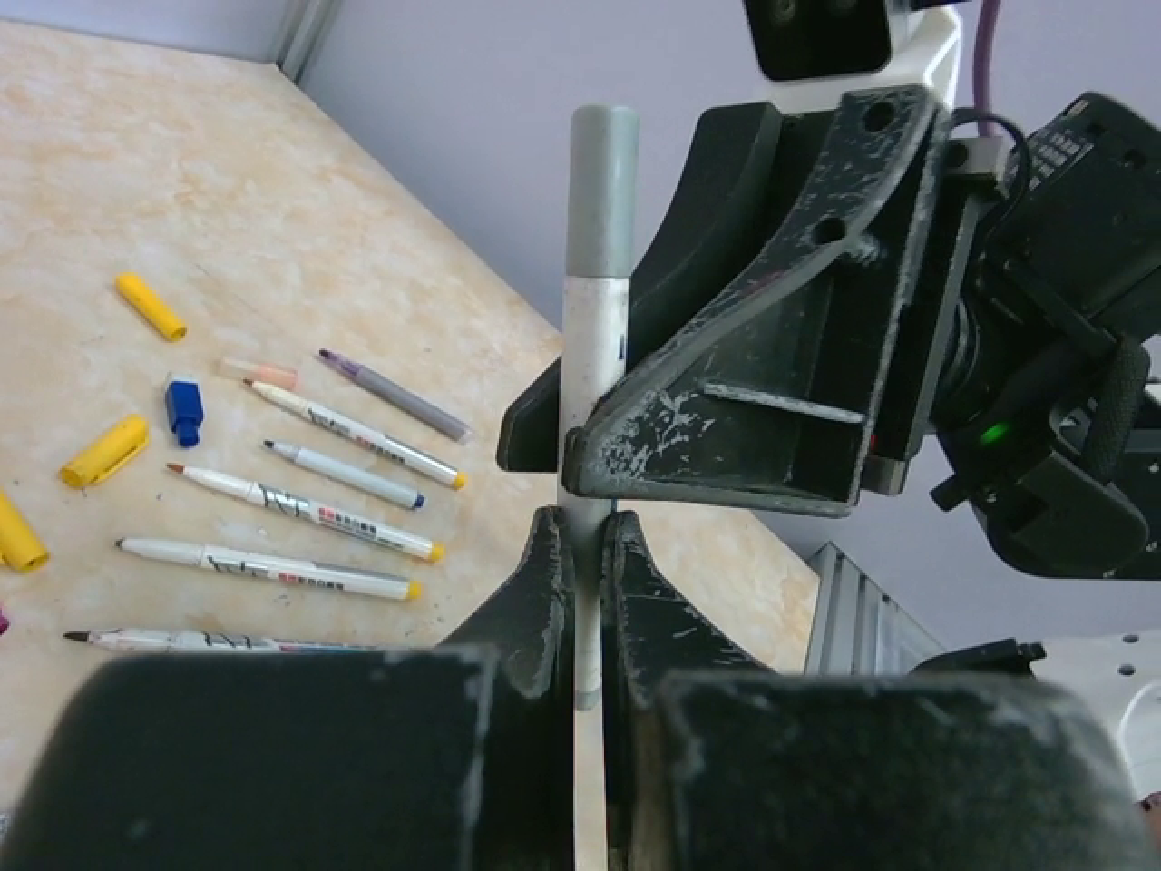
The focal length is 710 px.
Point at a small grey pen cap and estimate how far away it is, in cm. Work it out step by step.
Pixel: (603, 176)
Edge pixels: (598, 275), (606, 105)
Span in the image = sqrt((606 - 598)^2 + (275 - 105)^2) = 170 px
Physical span ≈ 2.9 cm
Distance = focal length * physical span / span in the image = 710 * 2.9 / 170 = 12.1 cm
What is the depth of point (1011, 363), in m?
0.238
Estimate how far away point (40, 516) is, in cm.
27.3
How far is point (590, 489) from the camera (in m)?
0.130
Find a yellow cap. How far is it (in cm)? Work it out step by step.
Pixel: (127, 440)
Edge pixels: (69, 485), (146, 423)
Span in the image = sqrt((146 - 69)^2 + (485 - 423)^2) = 99 px
Physical span ≈ 4.1 cm
Distance = focal length * physical span / span in the image = 710 * 4.1 / 99 = 29.4 cm
